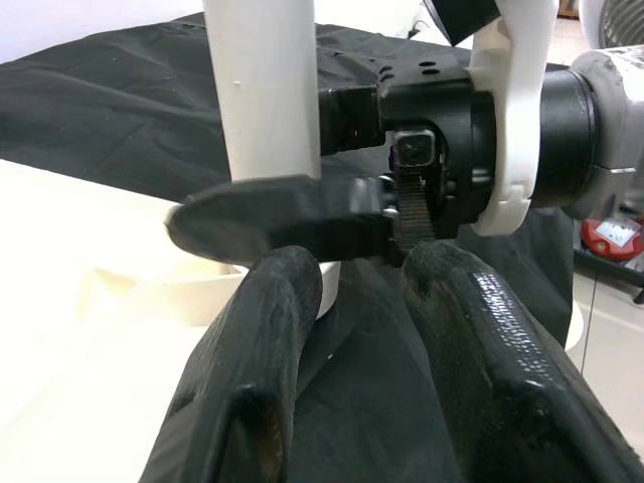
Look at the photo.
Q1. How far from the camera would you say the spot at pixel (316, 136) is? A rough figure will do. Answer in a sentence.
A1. From the viewpoint of this photo, the spot at pixel (316, 136) is 158 millimetres away.

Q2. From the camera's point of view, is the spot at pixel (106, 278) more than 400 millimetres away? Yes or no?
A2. no

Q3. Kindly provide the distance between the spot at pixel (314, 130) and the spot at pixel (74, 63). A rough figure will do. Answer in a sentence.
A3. The estimated distance from the spot at pixel (74, 63) to the spot at pixel (314, 130) is 477 millimetres.

